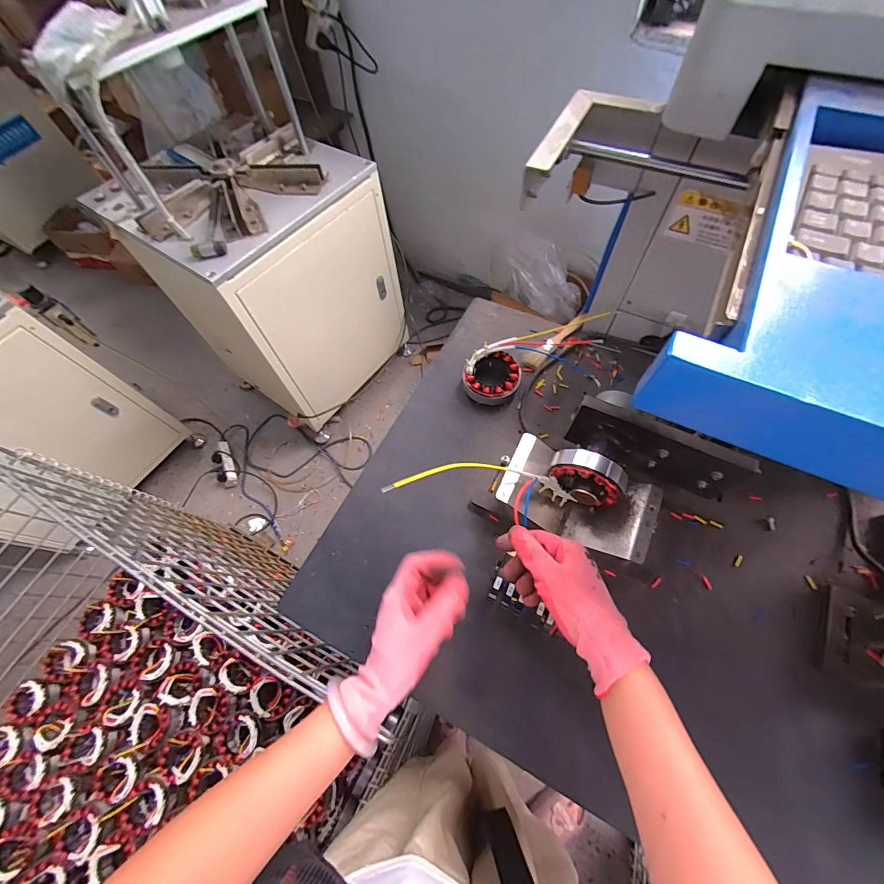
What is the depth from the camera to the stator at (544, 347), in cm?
61.4
